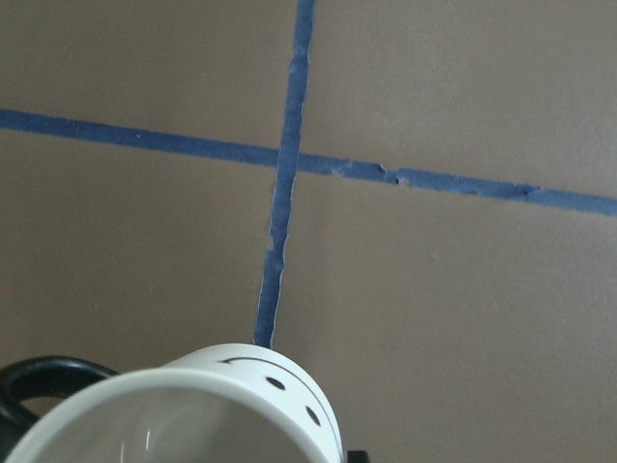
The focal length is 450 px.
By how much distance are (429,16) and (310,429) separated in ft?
0.728

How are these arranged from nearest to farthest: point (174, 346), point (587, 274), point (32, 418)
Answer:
point (32, 418)
point (174, 346)
point (587, 274)

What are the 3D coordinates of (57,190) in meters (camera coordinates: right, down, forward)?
(-0.120, -0.020, 0.216)

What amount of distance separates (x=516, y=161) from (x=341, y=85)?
3.97 inches

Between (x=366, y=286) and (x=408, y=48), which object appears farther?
(x=408, y=48)

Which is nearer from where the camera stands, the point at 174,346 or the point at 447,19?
the point at 174,346

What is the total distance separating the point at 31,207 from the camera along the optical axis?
0.214m

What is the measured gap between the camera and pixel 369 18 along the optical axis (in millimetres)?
244

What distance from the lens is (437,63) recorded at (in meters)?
0.244

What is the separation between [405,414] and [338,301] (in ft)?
0.205

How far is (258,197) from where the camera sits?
22.4 cm

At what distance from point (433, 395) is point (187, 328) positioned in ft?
0.401

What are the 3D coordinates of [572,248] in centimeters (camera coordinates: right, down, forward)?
(13.8, 0.9, 23.5)

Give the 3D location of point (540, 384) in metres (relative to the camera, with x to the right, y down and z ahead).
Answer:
(0.116, 0.076, 0.224)

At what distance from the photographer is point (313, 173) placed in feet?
0.749

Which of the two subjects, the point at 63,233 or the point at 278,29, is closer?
the point at 63,233

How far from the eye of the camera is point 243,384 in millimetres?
127

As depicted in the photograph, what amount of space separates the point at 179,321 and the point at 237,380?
93 mm

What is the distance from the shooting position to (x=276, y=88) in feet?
0.765

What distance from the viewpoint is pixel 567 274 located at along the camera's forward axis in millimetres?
233

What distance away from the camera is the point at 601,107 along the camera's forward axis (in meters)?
0.249

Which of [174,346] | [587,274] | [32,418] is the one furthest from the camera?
[587,274]

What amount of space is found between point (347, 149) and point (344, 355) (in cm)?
10.3
